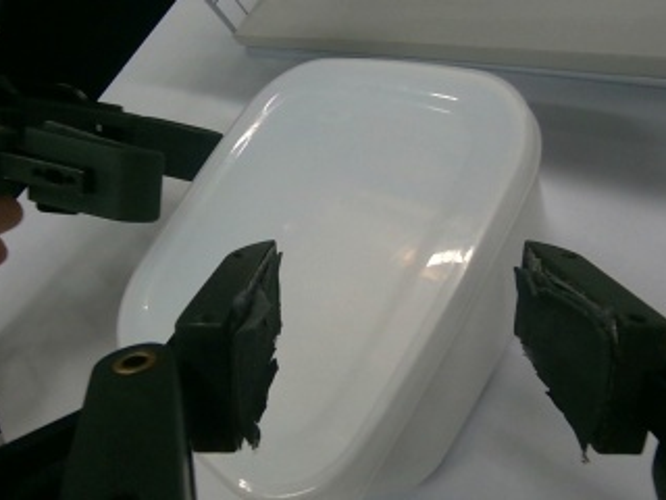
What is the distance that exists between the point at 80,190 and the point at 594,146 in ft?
0.608

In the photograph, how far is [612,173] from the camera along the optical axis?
0.502ft

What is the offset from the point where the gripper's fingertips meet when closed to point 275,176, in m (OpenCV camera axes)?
(-0.034, -0.030, 0.037)

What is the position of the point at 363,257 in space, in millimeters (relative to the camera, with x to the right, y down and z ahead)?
(8, 2, 115)

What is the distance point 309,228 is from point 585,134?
0.375ft

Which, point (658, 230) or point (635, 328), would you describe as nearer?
point (635, 328)

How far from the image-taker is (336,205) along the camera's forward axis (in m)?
0.128

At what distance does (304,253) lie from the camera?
127 mm

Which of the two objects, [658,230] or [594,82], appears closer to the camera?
[658,230]

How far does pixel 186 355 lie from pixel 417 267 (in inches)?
2.25

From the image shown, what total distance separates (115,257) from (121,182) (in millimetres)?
156

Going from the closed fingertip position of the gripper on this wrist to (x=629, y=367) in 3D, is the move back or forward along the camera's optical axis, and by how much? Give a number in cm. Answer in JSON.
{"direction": "back", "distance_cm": 4.7}

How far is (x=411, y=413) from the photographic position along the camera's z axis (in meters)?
0.099

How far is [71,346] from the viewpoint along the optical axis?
0.920 ft

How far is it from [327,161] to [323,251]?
0.031 meters

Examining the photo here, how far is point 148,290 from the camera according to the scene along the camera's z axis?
0.156 m

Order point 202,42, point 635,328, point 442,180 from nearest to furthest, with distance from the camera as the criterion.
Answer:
point 635,328
point 442,180
point 202,42

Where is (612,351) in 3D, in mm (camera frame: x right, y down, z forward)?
(42, 15, 65)

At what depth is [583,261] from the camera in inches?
3.27

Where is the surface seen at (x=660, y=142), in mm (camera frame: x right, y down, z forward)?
(114, -37, 149)

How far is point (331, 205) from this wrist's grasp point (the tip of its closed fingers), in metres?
0.031

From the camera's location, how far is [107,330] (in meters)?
0.269

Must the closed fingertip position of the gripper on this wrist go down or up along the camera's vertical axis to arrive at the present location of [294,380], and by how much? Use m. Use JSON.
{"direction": "down", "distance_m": 0.025}

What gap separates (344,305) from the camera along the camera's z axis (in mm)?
112

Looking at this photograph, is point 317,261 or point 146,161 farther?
point 146,161

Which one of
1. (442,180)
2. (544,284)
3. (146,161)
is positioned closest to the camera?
(544,284)
